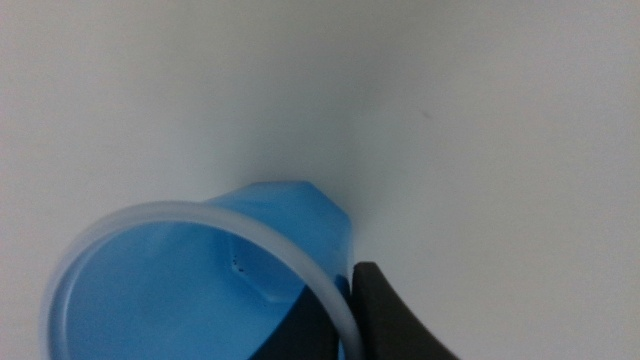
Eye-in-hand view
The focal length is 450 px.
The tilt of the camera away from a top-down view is 11°.
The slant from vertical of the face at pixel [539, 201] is 90°.
